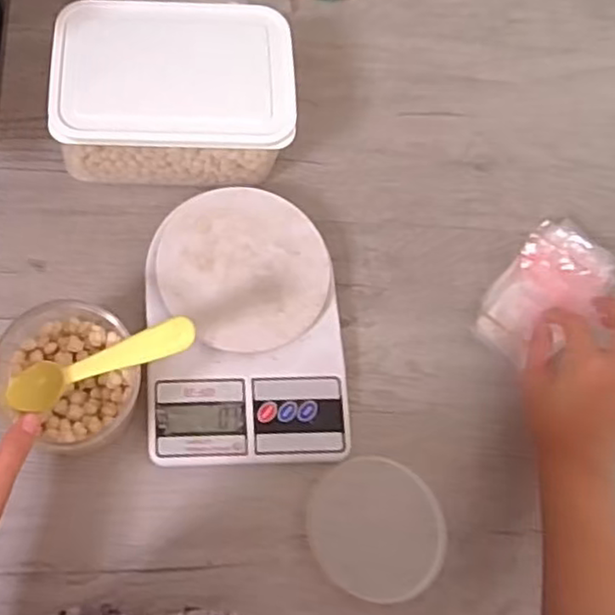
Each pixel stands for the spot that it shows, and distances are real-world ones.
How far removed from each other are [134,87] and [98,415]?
0.25m

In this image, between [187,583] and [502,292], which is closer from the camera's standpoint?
[187,583]

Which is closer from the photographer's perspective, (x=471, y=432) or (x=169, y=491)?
(x=169, y=491)

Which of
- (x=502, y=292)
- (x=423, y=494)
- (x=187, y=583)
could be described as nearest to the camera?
(x=187, y=583)

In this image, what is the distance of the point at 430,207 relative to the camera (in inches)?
24.15

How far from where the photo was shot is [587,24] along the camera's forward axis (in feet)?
2.35

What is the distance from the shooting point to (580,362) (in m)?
0.50

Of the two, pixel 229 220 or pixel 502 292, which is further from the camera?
pixel 502 292

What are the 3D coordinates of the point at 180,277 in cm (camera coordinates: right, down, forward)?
(-10.0, -2.4, 50.1)

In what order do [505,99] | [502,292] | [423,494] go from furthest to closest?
[505,99] → [502,292] → [423,494]

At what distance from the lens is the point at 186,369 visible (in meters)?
0.49

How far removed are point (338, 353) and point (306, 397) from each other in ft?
0.14

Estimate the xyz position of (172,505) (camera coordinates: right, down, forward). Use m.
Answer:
(-0.102, 0.142, 0.485)

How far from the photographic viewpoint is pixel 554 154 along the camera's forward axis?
0.66 metres

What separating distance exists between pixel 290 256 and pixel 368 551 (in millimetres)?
221

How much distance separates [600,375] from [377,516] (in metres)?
0.18

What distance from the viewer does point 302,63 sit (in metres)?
0.62

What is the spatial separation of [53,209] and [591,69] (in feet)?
1.76

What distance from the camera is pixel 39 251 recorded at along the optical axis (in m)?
0.52

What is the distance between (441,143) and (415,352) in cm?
20.0

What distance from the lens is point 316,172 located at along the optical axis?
59.2cm

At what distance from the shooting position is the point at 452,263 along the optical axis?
1.954 feet

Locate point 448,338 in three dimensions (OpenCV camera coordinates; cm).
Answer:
(10.4, 2.1, 57.0)
